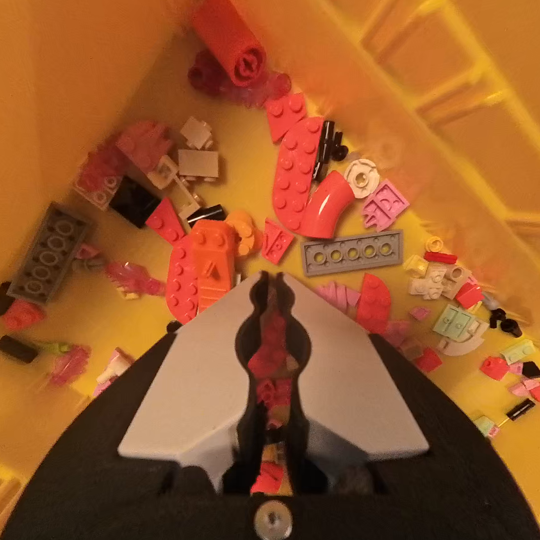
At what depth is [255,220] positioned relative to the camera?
0.149 meters

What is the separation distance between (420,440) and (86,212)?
6.04 inches

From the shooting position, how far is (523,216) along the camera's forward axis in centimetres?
9.6

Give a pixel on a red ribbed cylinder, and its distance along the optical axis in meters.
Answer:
[231,38], 0.122 meters

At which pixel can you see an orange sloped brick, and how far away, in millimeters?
(212, 261), 135 millimeters

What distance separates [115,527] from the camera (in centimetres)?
4.5

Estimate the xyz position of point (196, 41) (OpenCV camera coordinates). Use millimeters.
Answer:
(-28, -86, 134)

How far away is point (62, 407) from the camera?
153 mm

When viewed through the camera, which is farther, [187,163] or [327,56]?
[187,163]

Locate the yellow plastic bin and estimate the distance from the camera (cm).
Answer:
(24, 54), 9.0 cm

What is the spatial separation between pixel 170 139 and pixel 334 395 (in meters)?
0.122

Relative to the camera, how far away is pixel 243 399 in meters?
0.072

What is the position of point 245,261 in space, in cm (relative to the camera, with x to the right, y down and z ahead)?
(-1.1, -0.3, 15.3)

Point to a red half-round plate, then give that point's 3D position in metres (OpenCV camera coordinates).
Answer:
(375, 303), at (0.053, 0.018, 0.154)

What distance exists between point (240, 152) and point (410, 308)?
0.112m

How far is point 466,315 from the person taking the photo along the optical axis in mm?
158

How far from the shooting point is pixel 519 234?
10.5 centimetres

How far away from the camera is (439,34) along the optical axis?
0.238 feet

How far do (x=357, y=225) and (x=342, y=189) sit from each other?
2.4cm

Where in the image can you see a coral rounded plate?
(181, 281)
